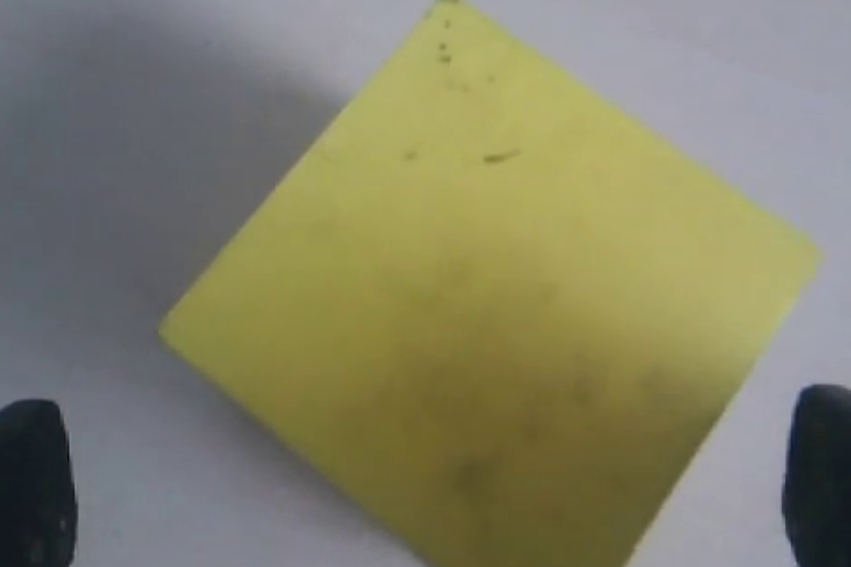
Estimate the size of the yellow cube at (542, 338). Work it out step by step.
Real span ≈ 5.8 cm
Edges: (312, 144), (690, 462)
Span in pixels = √((690 − 312)² + (462 − 144)²) = 494 px
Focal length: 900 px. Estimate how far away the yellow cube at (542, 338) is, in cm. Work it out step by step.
Distance from the camera = focal length × real span ÷ span in pixels = 900 × 5.8 ÷ 494 = 10.6 cm
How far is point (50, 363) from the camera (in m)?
0.163
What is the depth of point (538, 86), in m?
0.116
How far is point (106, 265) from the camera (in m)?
0.168
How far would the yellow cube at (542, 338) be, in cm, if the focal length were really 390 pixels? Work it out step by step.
Distance from the camera = focal length × real span ÷ span in pixels = 390 × 5.8 ÷ 494 = 4.6 cm
